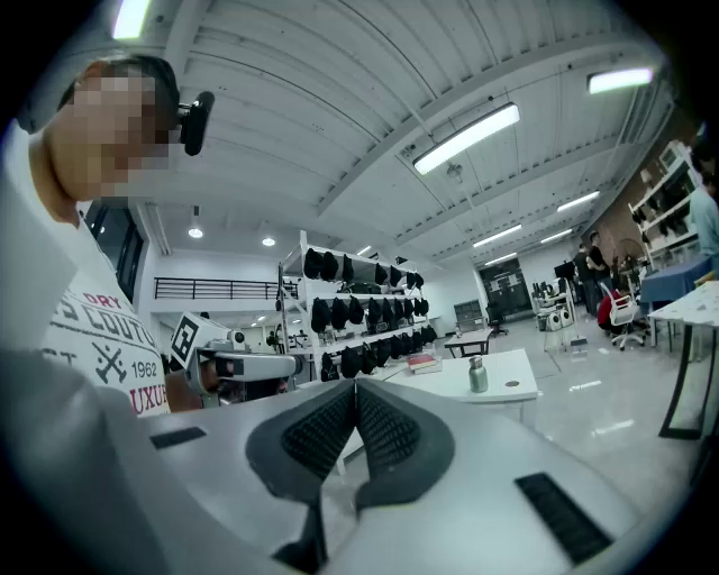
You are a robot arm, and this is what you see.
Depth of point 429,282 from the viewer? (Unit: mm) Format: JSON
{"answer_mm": 5414}
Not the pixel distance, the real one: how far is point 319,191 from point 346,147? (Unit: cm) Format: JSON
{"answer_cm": 68.3}
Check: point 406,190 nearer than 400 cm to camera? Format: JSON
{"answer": true}
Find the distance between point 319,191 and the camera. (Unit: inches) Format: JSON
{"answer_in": 77.8}
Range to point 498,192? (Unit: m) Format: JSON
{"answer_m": 2.108}
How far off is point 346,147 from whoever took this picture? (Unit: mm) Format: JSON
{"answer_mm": 1444}
